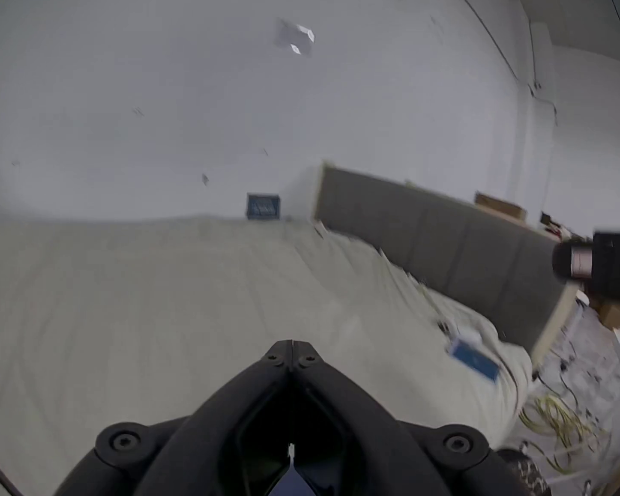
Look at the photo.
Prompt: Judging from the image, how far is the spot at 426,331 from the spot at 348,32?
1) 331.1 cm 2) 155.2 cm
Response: 2

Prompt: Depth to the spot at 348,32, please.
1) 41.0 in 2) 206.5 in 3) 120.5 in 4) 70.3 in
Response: 1

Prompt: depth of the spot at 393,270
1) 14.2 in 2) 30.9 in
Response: 2

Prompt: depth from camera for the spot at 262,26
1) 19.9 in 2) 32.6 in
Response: 2

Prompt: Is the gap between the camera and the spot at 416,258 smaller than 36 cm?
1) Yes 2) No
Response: 2

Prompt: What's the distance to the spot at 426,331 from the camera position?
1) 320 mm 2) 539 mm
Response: 2

